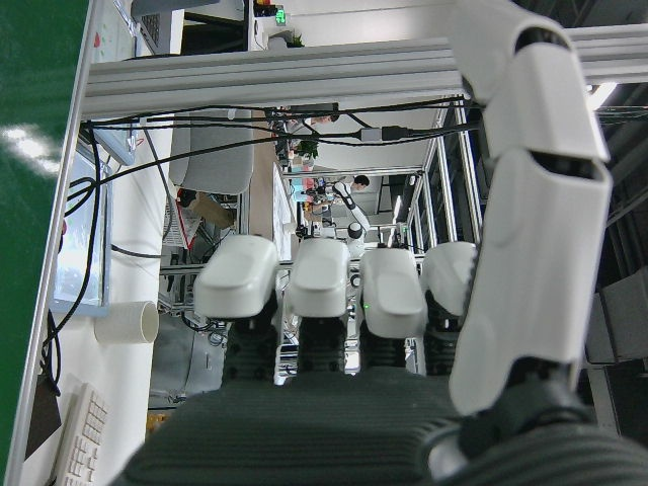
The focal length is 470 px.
Q1. what is distance of the spot at column 567, row 392 to the camera
Answer in cm. Just the number.
A1. 9.0

Q2. what is distance between the spot at column 477, row 260 and the spot at column 491, row 199
Answer in cm. Just the number.
A2. 1.4

Q3. Which one is farther, camera-wise: the spot at column 524, row 312 or the spot at column 56, row 205?
A3. spot at column 56, row 205

Q4. i need the depth for the spot at column 459, row 384
Answer in cm. Just the number.
A4. 10.7

Q5. Where along the depth axis is the spot at column 477, row 260, counting from the camera (cm)? Just the number.
A5. 10.6

Q6. What's the range from the camera to the spot at column 33, row 296 (cm)? Just the number.
A6. 30.9

Q7. Report the depth value at the spot at column 491, row 199. Answer in cm. Just the number.
A7. 10.3

